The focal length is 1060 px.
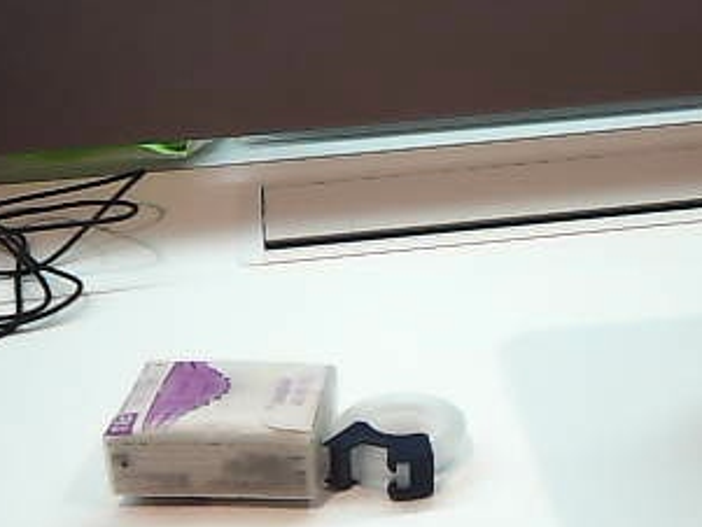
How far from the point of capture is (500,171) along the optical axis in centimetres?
64.6

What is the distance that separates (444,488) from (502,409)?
0.054m

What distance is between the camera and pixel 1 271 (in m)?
0.559

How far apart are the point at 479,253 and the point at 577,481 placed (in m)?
0.192

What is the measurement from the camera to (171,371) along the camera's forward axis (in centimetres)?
40.0

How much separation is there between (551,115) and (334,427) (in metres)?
0.393

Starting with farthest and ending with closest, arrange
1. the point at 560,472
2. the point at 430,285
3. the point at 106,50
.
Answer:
the point at 106,50 > the point at 430,285 > the point at 560,472

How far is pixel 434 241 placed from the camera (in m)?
0.560

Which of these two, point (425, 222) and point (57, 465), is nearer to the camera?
point (57, 465)

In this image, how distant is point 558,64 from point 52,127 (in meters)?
0.327

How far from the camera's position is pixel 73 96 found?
0.680 metres

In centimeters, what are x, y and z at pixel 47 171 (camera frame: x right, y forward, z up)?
(-19.5, 69.8, 5.9)

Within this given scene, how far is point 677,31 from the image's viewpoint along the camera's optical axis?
681mm

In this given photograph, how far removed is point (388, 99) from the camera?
27.22 inches

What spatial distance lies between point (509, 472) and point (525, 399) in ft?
0.153

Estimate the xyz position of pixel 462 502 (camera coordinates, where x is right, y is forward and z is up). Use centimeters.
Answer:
(3.9, 36.7, -8.4)

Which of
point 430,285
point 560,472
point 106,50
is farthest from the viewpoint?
point 106,50

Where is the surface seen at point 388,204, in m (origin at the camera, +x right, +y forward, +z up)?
(0.022, 0.610, 0.034)

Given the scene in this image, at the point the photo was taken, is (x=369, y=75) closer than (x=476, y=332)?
No

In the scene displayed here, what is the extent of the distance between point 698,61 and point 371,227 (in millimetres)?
268

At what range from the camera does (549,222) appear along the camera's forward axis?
574 millimetres

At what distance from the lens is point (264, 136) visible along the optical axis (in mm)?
713

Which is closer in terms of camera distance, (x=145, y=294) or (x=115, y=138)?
(x=145, y=294)
